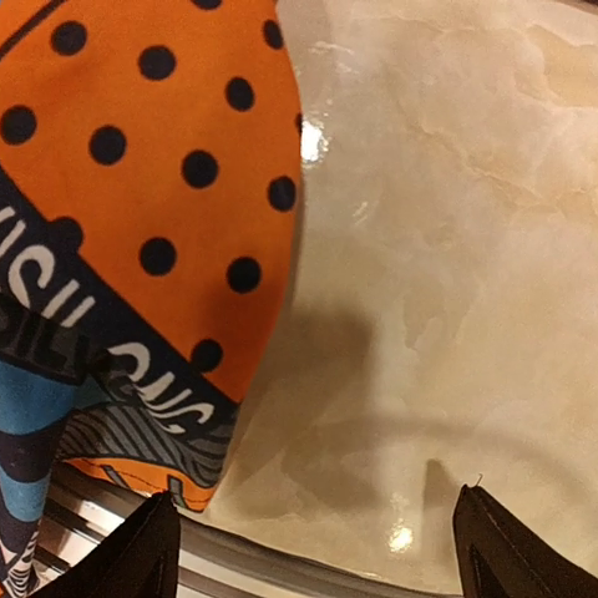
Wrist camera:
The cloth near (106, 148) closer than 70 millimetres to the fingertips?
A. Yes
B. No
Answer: B
